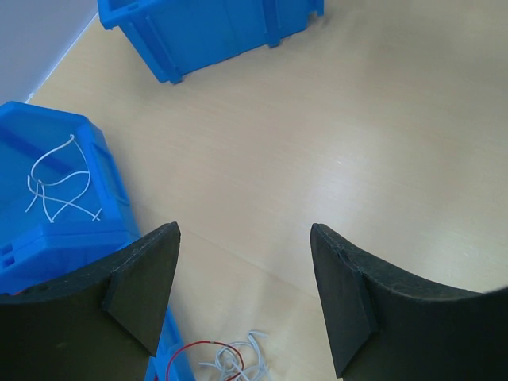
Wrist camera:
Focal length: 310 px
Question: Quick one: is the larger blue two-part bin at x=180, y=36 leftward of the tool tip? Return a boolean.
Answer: True

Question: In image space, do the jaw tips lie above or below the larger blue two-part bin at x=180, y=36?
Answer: Below

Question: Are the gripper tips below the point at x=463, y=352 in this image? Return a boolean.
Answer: False

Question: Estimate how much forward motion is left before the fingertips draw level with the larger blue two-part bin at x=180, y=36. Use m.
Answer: 0.281

